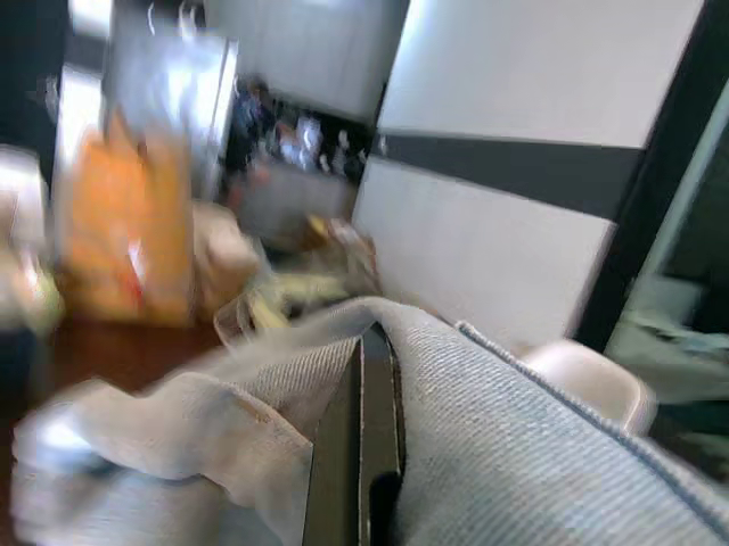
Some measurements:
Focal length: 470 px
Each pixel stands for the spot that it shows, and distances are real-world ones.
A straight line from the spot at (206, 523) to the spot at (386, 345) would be 6.2 cm long.
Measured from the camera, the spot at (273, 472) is 10.0 cm away.
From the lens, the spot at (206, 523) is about 11.0 cm away.
